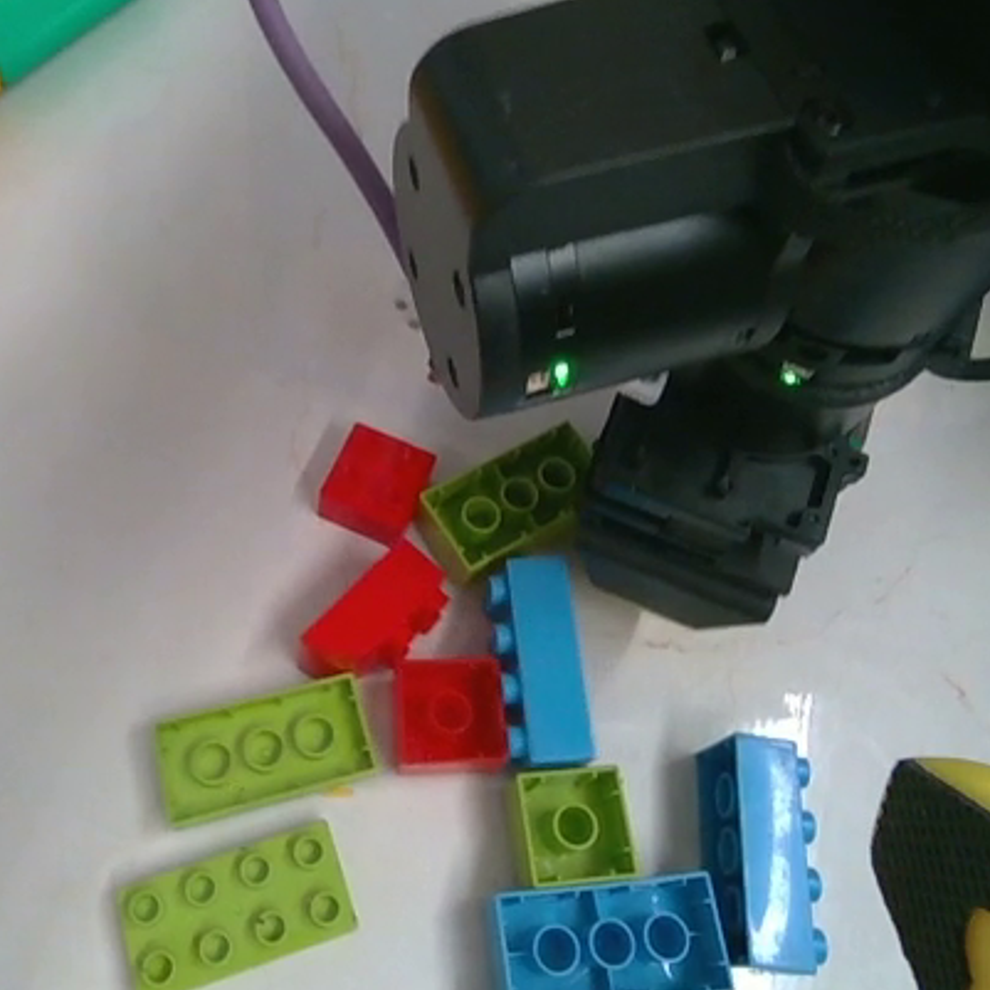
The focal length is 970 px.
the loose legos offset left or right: right by 2.0 centimetres
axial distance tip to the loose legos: 16.4 centimetres
